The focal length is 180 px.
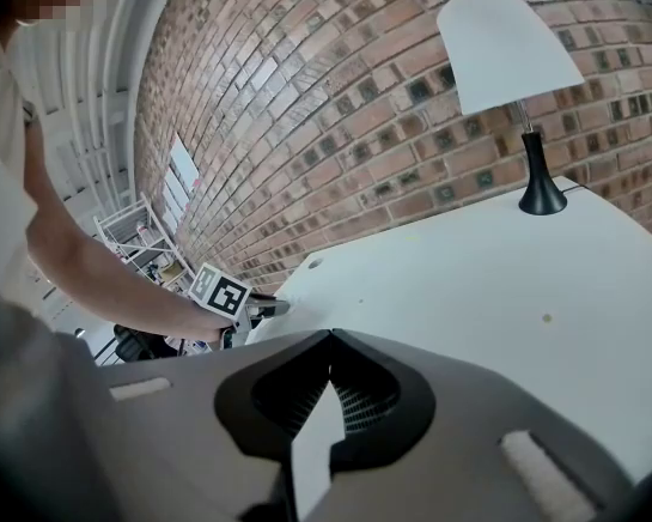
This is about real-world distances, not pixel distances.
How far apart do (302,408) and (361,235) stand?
51.8 cm

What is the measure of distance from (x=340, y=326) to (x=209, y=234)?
1.143 m

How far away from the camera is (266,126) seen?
1.534 ft

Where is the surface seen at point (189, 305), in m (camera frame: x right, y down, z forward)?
(-0.213, 0.074, 0.245)

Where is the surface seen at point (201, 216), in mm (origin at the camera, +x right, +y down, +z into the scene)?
(-795, -270, 1000)

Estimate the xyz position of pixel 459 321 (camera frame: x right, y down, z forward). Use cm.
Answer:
(15.7, 7.5, 18.1)

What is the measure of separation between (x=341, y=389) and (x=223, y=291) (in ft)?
0.822

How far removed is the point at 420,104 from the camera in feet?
0.914

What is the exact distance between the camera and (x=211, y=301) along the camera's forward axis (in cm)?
26.0

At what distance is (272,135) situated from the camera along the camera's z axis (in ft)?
1.577

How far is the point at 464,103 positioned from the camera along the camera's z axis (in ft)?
0.571

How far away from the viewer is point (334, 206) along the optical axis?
0.542m

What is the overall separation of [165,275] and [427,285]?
2279 millimetres

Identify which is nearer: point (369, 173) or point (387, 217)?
point (369, 173)

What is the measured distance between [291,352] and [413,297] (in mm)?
230

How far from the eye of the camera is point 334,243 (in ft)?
2.075

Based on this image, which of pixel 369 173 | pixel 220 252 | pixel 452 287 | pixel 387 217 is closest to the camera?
pixel 452 287

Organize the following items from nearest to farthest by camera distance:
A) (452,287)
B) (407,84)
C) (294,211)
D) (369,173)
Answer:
(452,287) < (407,84) < (369,173) < (294,211)

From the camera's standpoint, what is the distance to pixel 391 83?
273 mm

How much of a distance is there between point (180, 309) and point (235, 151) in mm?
621

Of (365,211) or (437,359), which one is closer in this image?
(437,359)

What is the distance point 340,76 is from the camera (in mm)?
303

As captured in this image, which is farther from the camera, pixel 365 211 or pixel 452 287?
pixel 365 211
